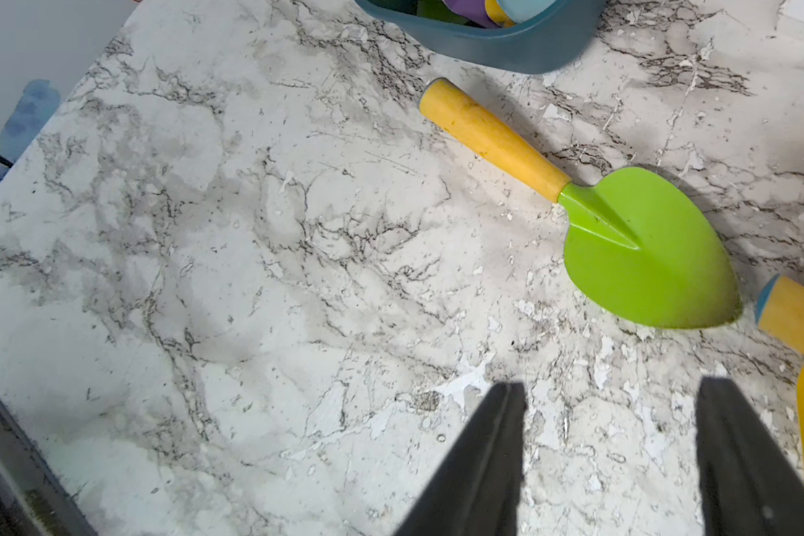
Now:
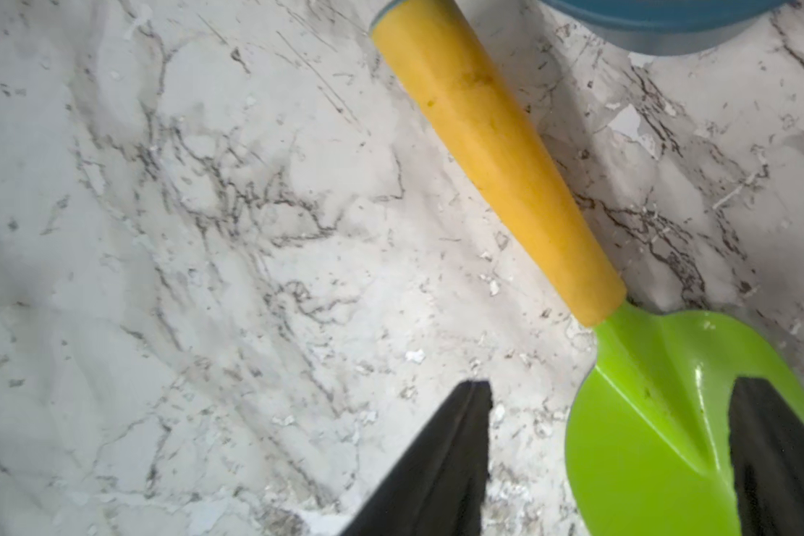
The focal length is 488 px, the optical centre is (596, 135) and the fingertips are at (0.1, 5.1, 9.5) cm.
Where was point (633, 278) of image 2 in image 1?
[576, 177]
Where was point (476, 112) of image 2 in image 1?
[475, 118]
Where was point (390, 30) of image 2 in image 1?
[426, 100]
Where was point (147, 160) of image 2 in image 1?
[305, 246]
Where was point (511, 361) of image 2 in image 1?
[528, 247]
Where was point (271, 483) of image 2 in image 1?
[415, 381]
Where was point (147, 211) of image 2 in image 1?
[311, 272]
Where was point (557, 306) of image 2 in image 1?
[543, 208]
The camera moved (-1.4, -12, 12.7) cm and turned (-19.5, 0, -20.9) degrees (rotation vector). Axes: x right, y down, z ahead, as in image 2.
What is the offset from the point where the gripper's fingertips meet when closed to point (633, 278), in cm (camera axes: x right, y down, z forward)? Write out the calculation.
Same point in image 1: (576, 177)
Lens distortion: small
With the camera's turn undone = (576, 177) rotated by (19.5, 0, 20.9) degrees = (592, 1)
Shift in y = 1 − 278 = -277 px
Pixels from centre = 1 − 135 = -134 px
Depth = (focal length × move down − pixels from centre × move ahead) / shift = (488 × (-12) − (-134) × 12.7) / (-277) = (-5856 − (-1701.8)) / (-277) = -4154.2 / (-277) = 15.0 cm
Right of the camera ≈ 1.1 cm
Down from the camera ≈ 4.1 cm
From the fingertips = (right, down, depth) − fingertips = (1.1, 4.1, 15.0) − (0.1, 5.1, 9.5) = (1.0, -1.0, 5.5) cm
Is that point where the fingertips would close? no
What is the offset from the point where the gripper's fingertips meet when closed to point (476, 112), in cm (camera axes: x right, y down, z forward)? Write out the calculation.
Same point in image 1: (475, 118)
Lens distortion: small
With the camera's turn undone = (475, 118) rotated by (19.5, 0, 20.9) degrees = (511, -101)
Shift in y = -101 − 112 = -213 px
Pixels from centre = -101 − 135 = -236 px
Depth = (focal length × move down − pixels from centre × move ahead) / shift = (488 × (-12) − (-236) × 12.7) / (-213) = (-5856 − (-2997.2)) / (-213) = -2858.8 / (-213) = 13.4 cm
Right of the camera = (x − centre x) × depth / focal length = (476 − 596) × 13.4 / 488 = -3.3 cm
Down from the camera = (y − centre y) × depth / focal length = (112 − 135) × 13.4 / 488 = -0.6 cm
From the fingertips = (right, down, depth) − fingertips = (-3.3, -0.6, 13.4) − (0.1, 5.1, 9.5) = (-3.4, -5.7, 3.9) cm
Is that point where the fingertips would close? no
